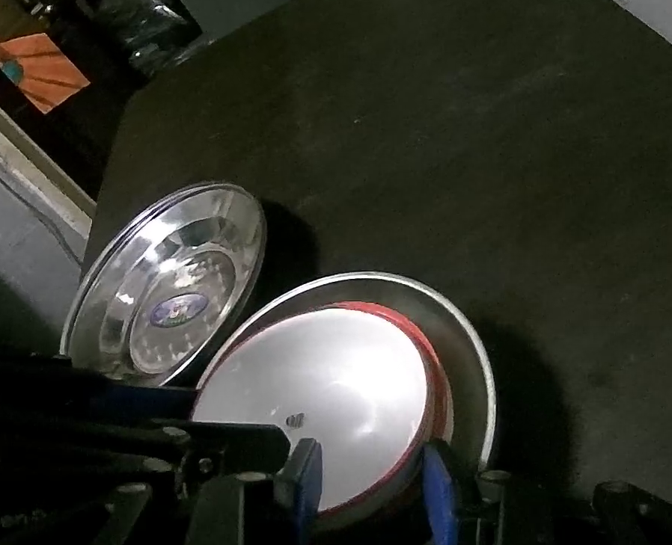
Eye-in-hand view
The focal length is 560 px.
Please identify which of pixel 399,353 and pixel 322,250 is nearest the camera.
pixel 399,353
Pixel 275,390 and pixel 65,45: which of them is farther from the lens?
pixel 65,45
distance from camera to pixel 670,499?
6.4in
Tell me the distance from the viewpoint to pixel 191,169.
18.1in
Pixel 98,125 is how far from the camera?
68.8in
